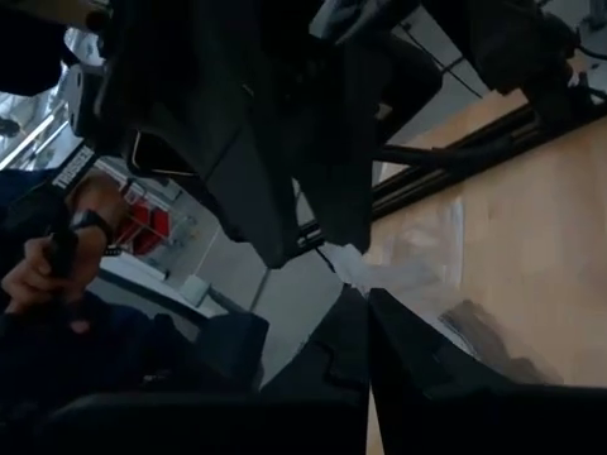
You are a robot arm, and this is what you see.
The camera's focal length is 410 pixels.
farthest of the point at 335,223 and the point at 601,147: The point at 601,147
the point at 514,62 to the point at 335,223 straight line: 16.0 inches
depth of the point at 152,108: 5.4 inches
